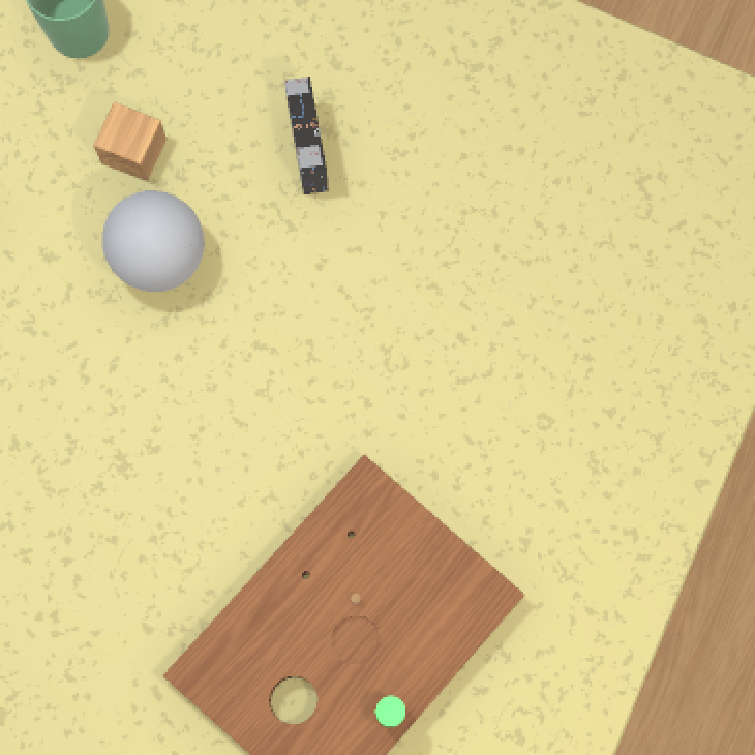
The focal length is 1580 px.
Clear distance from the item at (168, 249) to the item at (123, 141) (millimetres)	24 millimeters
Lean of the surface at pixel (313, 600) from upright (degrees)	90 deg
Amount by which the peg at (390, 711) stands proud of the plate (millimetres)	31 millimeters
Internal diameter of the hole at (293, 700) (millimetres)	34 millimeters
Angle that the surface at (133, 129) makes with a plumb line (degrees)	90 deg
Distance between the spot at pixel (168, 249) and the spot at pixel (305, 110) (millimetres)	149 millimeters
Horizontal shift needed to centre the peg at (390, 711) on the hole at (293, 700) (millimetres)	69 millimeters
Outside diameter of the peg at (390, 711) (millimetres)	21 millimeters
